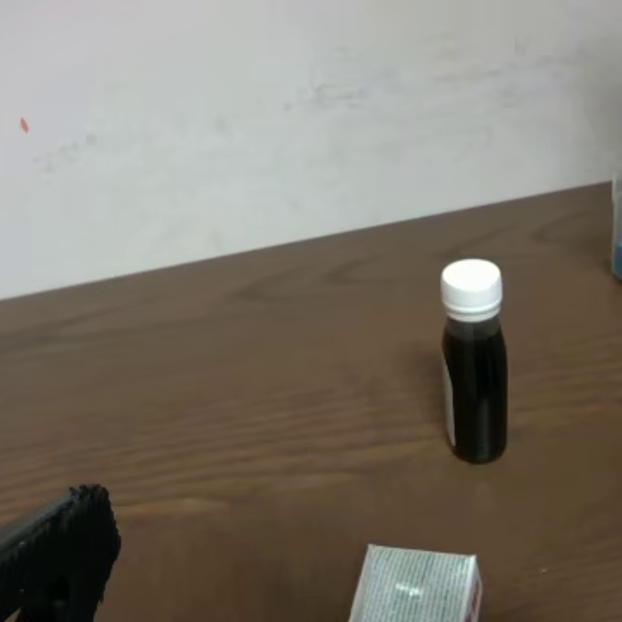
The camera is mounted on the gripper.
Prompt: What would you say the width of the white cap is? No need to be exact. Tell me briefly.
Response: Edge to edge, the white cap spans 3 centimeters.

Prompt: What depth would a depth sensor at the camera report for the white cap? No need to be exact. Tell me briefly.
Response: Along the camera's viewing axis, the white cap is 28 centimeters out.

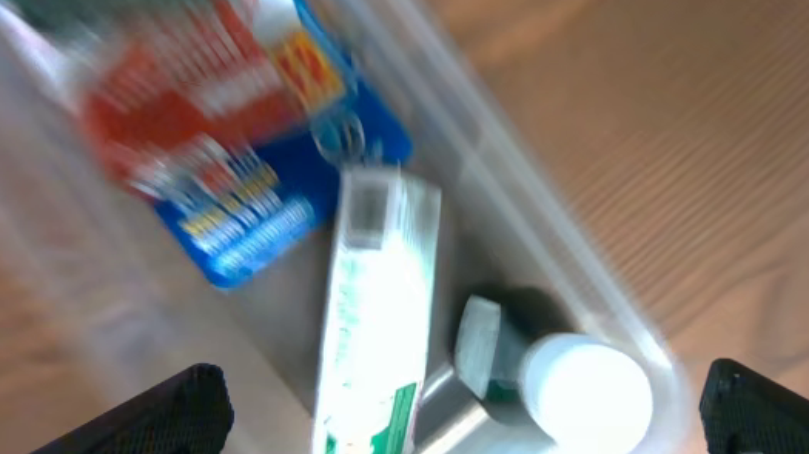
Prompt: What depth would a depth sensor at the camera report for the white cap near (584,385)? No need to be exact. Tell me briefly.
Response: Along the camera's viewing axis, the white cap near (584,385) is 13 centimeters out.

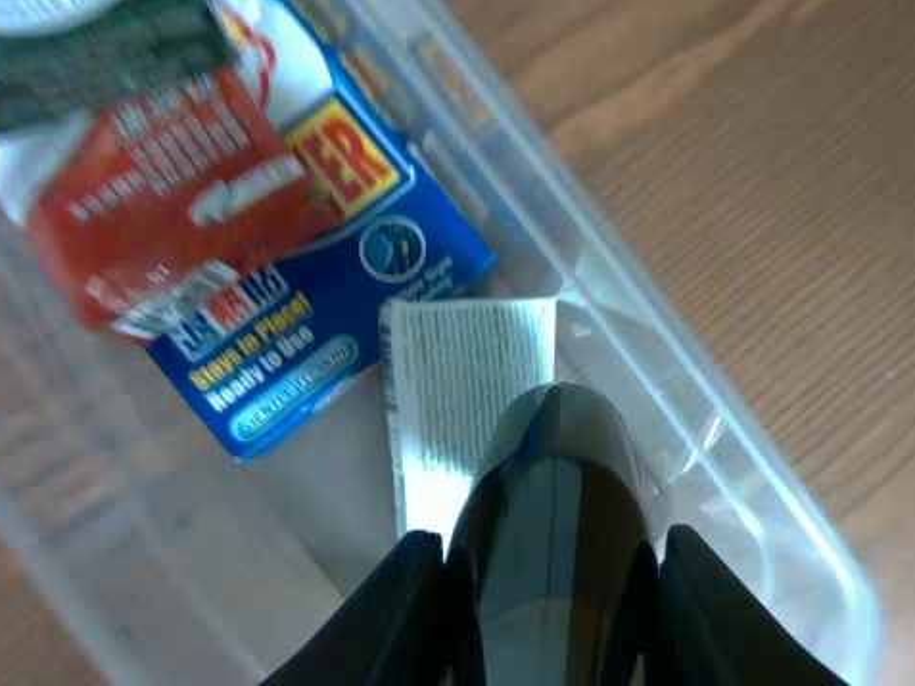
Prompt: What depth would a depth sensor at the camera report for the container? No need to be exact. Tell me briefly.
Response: Along the camera's viewing axis, the container is 21 centimeters out.

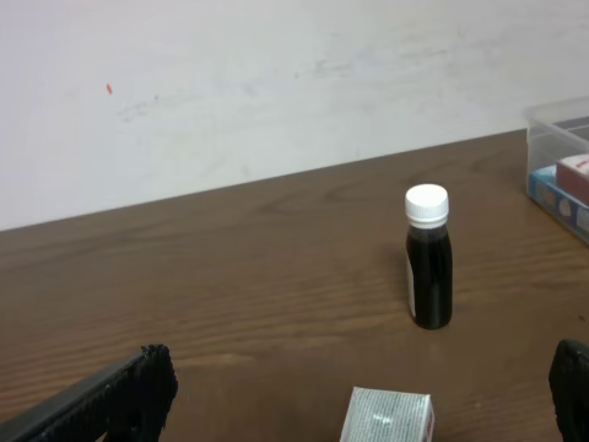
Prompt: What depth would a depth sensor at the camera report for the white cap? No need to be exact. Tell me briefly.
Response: Along the camera's viewing axis, the white cap is 28 centimeters out.

